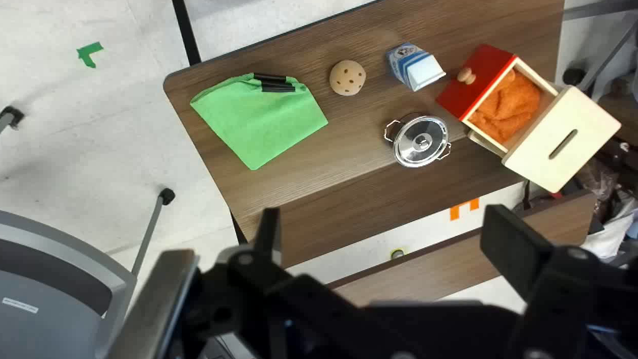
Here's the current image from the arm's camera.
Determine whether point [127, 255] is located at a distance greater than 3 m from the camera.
no
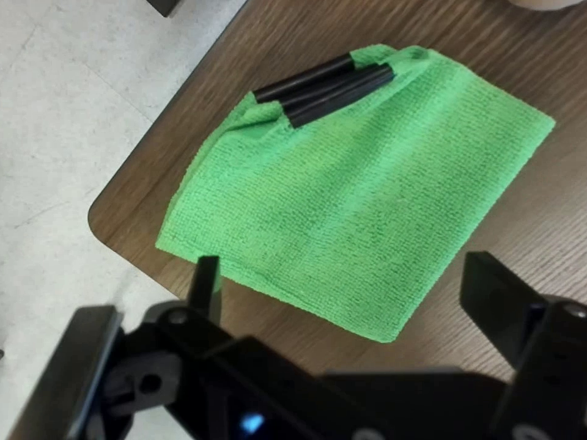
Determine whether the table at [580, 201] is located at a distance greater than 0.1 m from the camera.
yes
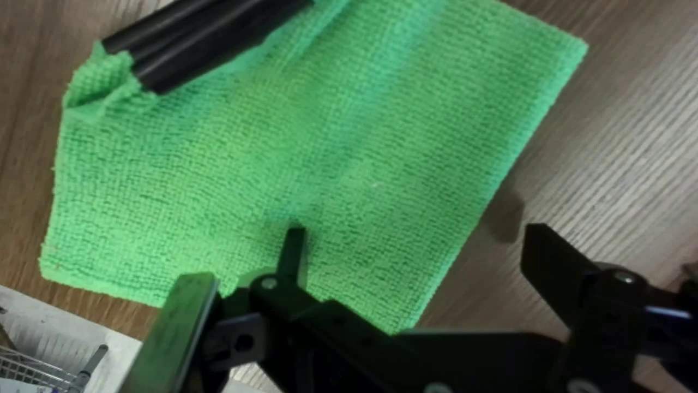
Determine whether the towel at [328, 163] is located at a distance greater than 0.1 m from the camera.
yes
